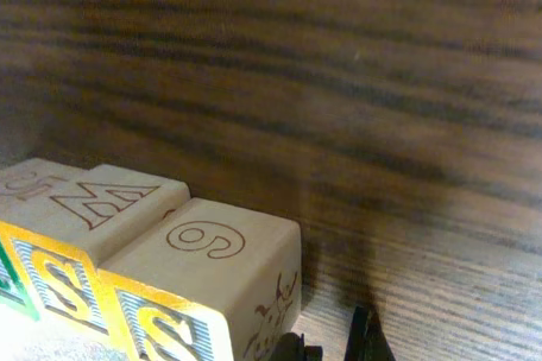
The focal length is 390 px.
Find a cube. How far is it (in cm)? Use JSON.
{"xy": [68, 229], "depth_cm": 7.9}
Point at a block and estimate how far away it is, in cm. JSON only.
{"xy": [203, 279], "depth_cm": 7.0}
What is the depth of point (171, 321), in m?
0.072
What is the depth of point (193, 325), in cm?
7.0
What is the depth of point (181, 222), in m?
0.086
